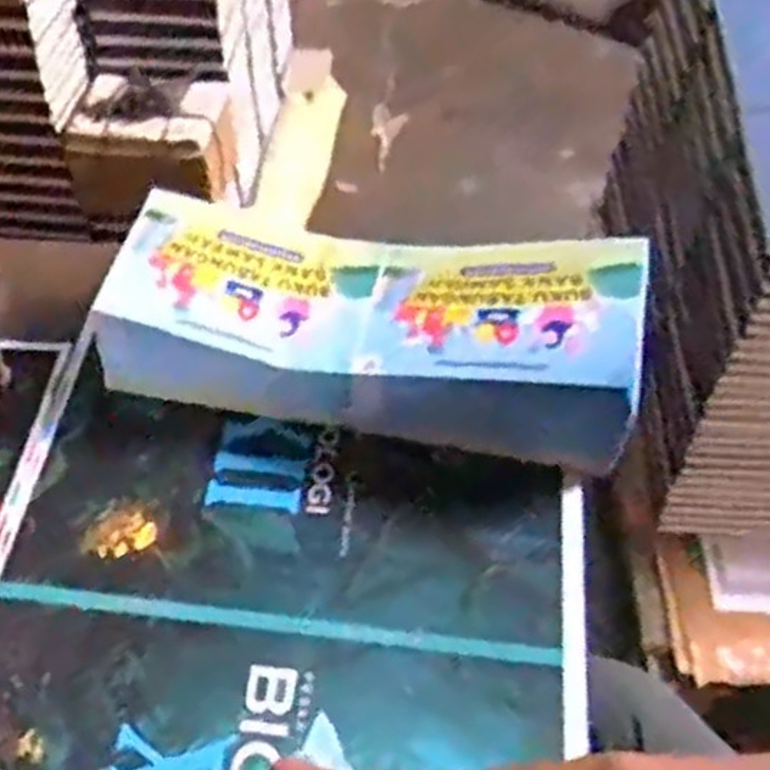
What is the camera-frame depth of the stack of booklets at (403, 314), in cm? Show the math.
Edge pixels: (93, 304), (644, 357)
Physical size across the view ≈ 32.9 cm
Size in the image = √((644 - 93)² + (357 - 304)²) = 554 px
Focal length ≈ 1040 px
Distance from the camera = focal length × physical size / size in the image = 1040 × 32.9 / 554 = 61.8 cm
